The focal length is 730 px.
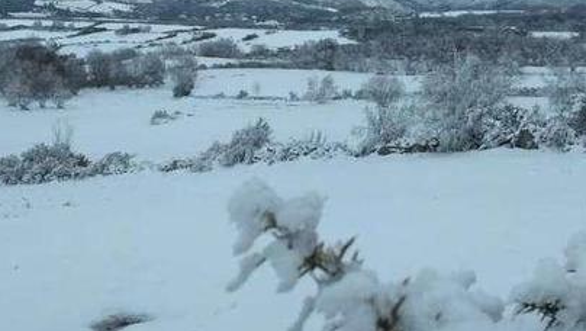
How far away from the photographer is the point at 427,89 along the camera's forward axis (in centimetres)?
2204

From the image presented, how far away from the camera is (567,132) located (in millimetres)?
19950

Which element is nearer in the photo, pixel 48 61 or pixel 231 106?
pixel 231 106

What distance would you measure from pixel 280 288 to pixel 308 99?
49.0 metres

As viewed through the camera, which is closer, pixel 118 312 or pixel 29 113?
pixel 118 312

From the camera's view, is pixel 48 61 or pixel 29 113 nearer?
pixel 29 113

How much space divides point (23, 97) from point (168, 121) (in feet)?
62.9

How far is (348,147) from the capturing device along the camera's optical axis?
77.1 feet

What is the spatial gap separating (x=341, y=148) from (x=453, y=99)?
398cm

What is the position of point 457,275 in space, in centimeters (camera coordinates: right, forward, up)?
(38, 171, -25)

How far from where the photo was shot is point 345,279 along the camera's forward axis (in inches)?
54.6

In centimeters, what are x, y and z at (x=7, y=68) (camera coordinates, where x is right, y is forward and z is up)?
(-2380, 6045, 810)

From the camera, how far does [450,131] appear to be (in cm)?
2135

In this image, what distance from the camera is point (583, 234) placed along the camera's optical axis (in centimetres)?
218

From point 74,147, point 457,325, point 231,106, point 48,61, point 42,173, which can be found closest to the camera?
point 457,325

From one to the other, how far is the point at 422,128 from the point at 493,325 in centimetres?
2169

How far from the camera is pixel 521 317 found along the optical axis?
2.56m

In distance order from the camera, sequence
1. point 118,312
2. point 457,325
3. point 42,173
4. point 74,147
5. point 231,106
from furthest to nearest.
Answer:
point 231,106 > point 74,147 > point 42,173 > point 118,312 > point 457,325

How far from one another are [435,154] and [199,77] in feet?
157

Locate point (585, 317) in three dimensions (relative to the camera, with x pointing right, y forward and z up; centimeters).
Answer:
(74, 187, -38)

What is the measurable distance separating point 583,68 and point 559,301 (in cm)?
6859

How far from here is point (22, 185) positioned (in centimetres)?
2361

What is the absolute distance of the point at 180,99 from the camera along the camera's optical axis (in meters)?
55.5
